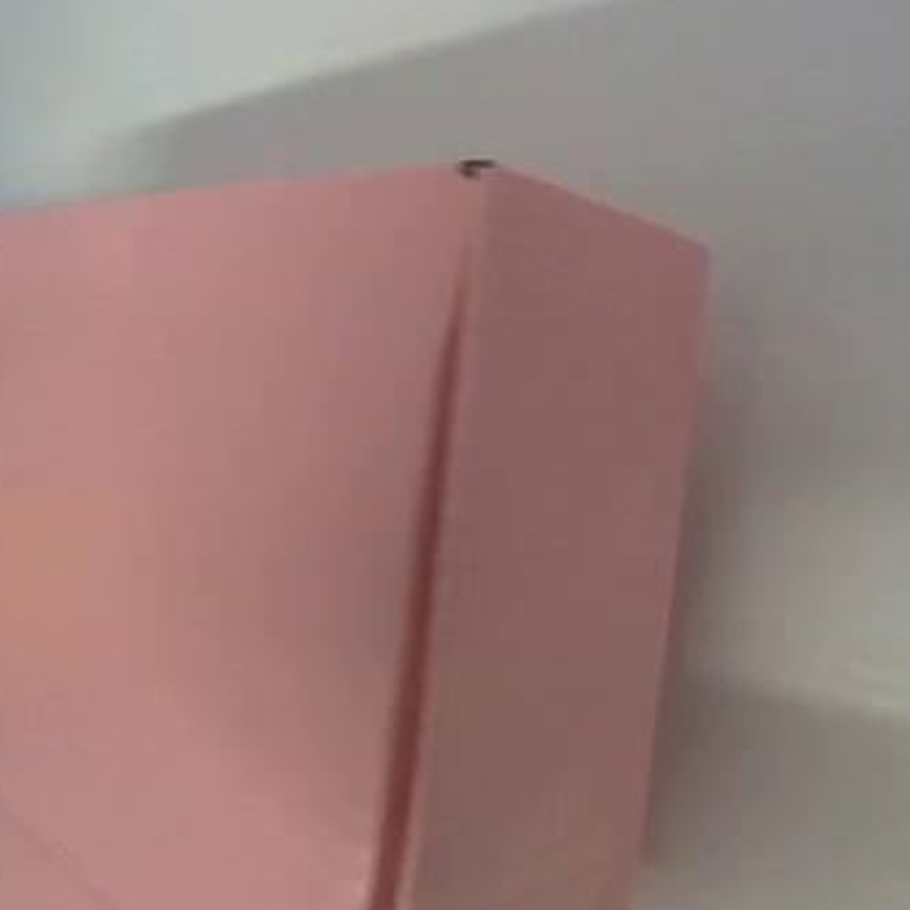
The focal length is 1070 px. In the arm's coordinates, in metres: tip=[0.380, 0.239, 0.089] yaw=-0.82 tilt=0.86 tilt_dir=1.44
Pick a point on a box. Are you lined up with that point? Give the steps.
Box: at (237, 612)
Spot straight below the gripper: (777, 765)
Error right in the image ≈ -0.036 m
Error up in the image ≈ 0.021 m
Image right, in the arm's axes = (cos(yaw), sin(yaw)) = (cos(-0.82), sin(-0.82)) = (0.682, -0.731)
Image up, in the arm's axes = (-sin(yaw), cos(yaw)) = (0.731, 0.682)
Move = error right × image right + error up × image up = -0.036 × (0.682, -0.731) + 0.021 × (0.731, 0.682) = (-0.009, 0.041) m
Goal = tip + move = (0.380, 0.239) + (-0.009, 0.041) = (0.371, 0.280) m
Distance to move = √((-0.009)² + 0.041²) = 0.042 m
Lined up (within 0.02 m)? 0.042 ≥ 0.02, so no
